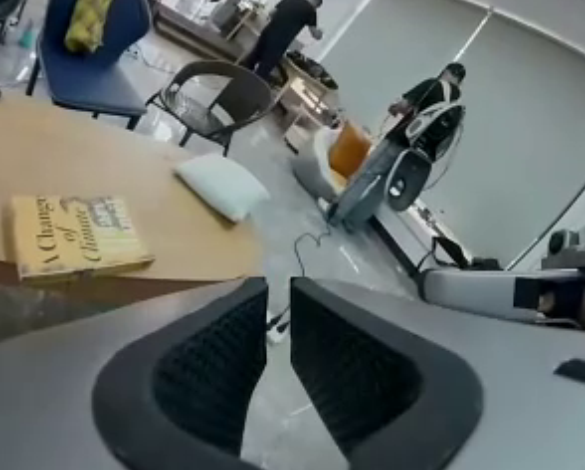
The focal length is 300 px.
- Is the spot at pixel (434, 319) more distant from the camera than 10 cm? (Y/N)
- N
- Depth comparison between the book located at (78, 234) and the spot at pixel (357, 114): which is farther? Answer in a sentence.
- Between the spot at pixel (357, 114) and the book located at (78, 234), the one that lies farther from the camera is the spot at pixel (357, 114).
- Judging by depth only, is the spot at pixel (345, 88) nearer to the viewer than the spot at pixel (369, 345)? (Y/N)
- N
